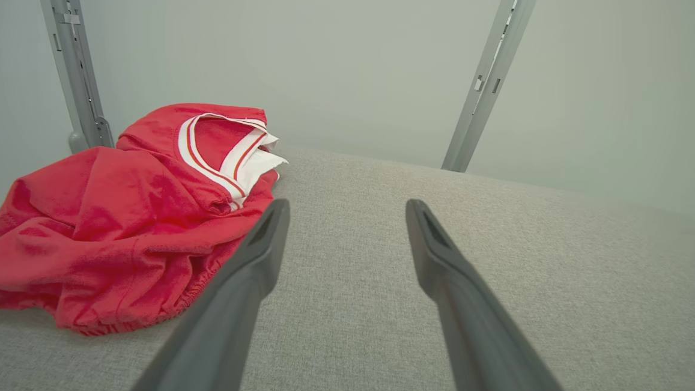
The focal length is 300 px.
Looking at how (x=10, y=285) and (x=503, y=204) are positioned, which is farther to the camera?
(x=503, y=204)

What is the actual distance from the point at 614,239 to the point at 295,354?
0.450 m

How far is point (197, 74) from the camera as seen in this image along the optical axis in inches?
28.06

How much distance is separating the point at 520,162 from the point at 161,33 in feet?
3.232

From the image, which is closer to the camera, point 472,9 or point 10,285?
point 10,285

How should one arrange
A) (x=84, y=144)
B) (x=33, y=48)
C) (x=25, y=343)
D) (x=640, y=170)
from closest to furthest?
(x=25, y=343)
(x=33, y=48)
(x=84, y=144)
(x=640, y=170)

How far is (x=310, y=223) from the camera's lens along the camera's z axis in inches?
12.60

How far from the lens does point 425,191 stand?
42.7 cm

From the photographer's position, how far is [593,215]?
463 millimetres

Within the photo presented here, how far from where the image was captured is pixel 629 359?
24.6 cm

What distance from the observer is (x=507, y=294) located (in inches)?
11.09

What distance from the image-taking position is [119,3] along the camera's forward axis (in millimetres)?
629

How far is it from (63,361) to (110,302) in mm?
56

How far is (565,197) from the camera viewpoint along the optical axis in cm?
50.9

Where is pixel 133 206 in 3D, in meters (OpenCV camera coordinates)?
(-0.165, 0.008, 0.215)

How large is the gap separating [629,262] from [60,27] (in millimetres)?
1084

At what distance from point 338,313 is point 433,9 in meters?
0.678

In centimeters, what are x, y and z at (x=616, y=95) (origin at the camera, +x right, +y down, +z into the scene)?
(66.1, -24.7, 71.7)

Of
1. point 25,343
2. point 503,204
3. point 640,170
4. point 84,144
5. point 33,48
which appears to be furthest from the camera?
point 640,170

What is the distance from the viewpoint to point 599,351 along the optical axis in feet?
0.811

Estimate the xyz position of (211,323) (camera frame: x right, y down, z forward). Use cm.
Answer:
(-2.9, 2.8, 6.2)

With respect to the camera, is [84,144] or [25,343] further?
[84,144]

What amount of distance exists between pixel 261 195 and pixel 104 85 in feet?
2.449
